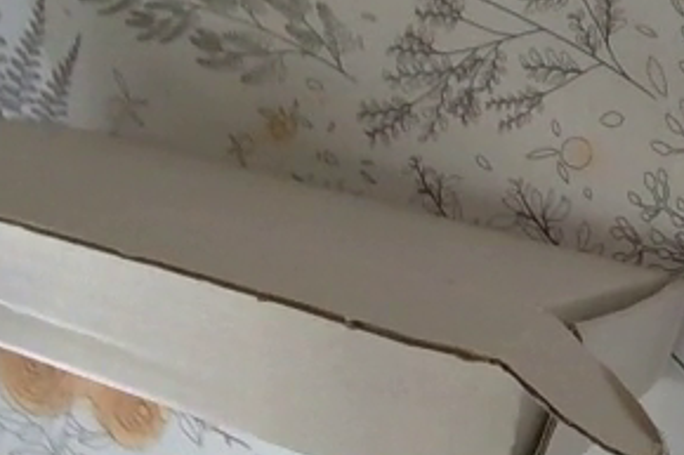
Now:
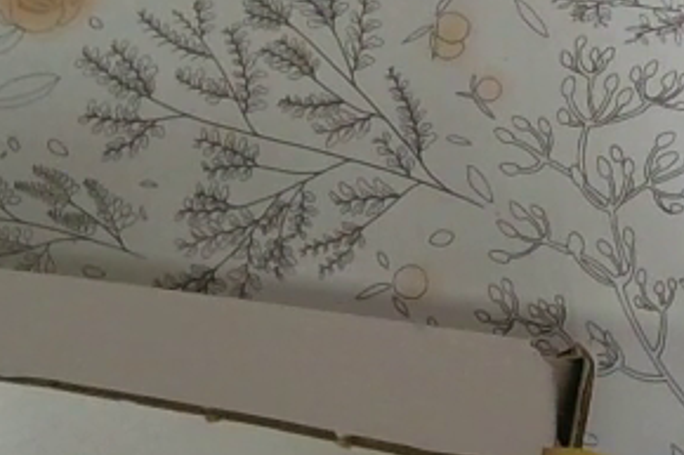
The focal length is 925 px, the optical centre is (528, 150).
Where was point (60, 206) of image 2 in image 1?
[295, 22]
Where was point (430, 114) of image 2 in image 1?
[624, 0]
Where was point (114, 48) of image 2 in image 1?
out of view
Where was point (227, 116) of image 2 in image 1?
out of view
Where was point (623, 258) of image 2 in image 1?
out of view
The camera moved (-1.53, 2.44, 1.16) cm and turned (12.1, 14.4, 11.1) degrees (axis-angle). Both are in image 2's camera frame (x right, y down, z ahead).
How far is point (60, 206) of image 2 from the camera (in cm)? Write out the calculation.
Match in image 1: (295, 22)
Lens distortion: small
Corrected for the turn = (295, 22) rotated by (-12.1, -14.4, -11.1) degrees = (23, 291)
Shift in y = 291 - 206 = 85 px
Pixels from centre = 291 - 150 = 141 px
Depth = (focal length * move down - pixels from centre * move ahead) / shift = (925 * 2.44 - 141 * 1.16) / 85 = (2257 - 163.56) / 85 = 2093.44 / 85 = 24.6 cm
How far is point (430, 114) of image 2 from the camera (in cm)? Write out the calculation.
Match in image 1: (624, 0)
Lens distortion: small
Corrected for the turn = (624, 0) rotated by (-12.1, -14.4, -11.1) degrees = (379, 203)
Shift in y = 203 - 114 = 89 px
Pixels from centre = 203 - 150 = 53 px
Depth = (focal length * move down - pixels from centre * move ahead) / shift = (925 * 2.44 - 53 * 1.16) / 89 = (2257 - 61.48) / 89 = 2195.52 / 89 = 24.7 cm
